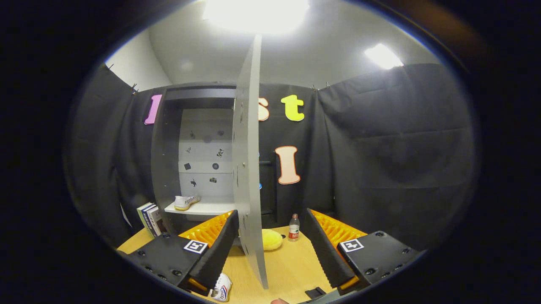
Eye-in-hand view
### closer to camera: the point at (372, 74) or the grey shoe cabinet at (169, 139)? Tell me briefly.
I'd say the grey shoe cabinet at (169, 139).

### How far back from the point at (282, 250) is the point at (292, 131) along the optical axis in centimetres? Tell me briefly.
Roughly 47.8 cm farther from the camera.

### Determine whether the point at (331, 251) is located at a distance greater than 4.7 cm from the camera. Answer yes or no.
Yes

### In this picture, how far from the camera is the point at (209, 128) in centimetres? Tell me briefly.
I'd estimate 76.0 cm.

